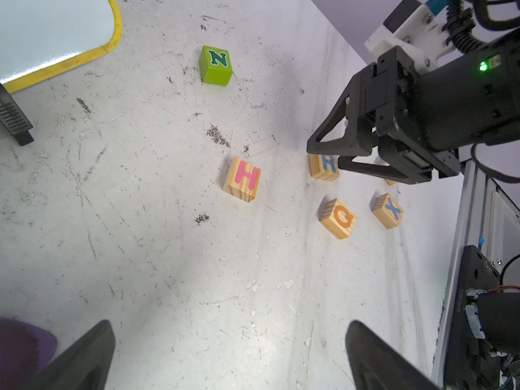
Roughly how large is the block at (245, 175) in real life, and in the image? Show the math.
Real size: about 3.3 cm
Edge pixels: (235, 196), (251, 164)
Apparent size = sqrt((251 - 235)^2 + (196 - 164)^2) = 36 px
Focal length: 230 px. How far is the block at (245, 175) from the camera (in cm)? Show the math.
Depth = focal length * real size / apparent size = 230 * 3.3 / 36 = 21.1 cm
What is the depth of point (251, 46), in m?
0.30
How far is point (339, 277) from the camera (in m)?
0.24
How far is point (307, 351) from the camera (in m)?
0.20
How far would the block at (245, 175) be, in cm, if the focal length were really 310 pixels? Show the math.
Depth = focal length * real size / apparent size = 310 * 3.3 / 36 = 28.4 cm
